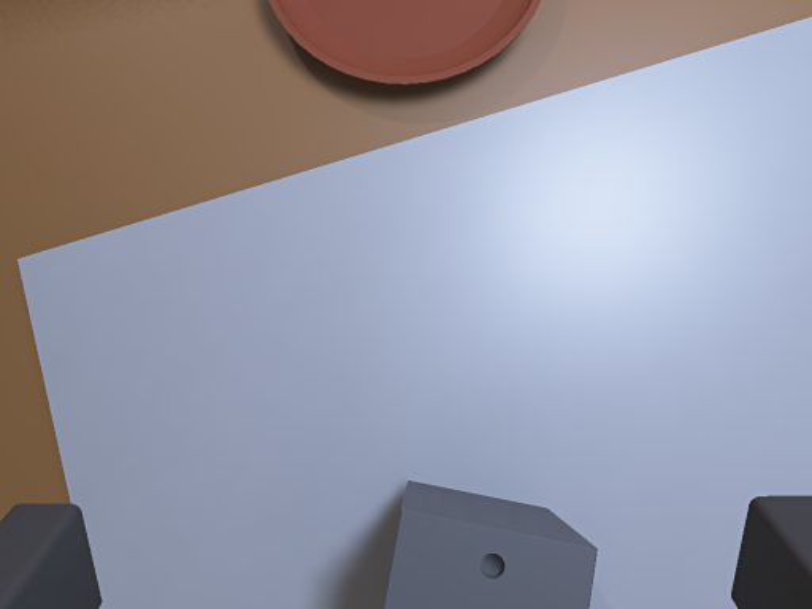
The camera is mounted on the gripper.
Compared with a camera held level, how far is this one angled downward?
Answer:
about 81°
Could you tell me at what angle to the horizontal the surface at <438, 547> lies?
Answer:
about 0°
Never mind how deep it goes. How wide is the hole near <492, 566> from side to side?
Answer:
about 0.7 cm
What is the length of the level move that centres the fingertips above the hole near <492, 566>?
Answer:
about 3.1 cm
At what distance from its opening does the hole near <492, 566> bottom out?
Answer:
about 0.4 cm
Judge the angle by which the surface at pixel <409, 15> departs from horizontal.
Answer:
about 0°
